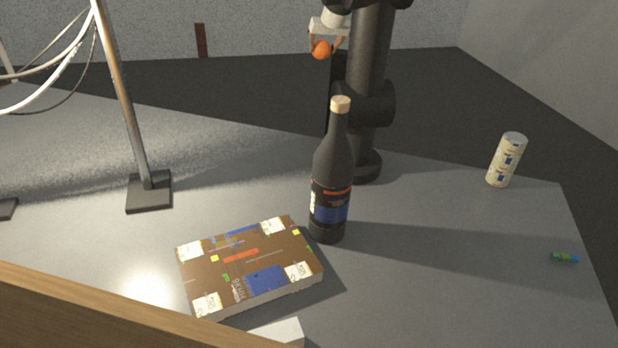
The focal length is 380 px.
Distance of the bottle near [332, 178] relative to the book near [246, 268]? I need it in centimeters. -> 22 centimeters.
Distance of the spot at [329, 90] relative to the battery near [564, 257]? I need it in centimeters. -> 168 centimeters.
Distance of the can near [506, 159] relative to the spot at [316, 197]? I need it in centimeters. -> 49 centimeters.
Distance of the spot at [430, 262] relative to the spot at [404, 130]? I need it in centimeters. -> 204 centimeters.
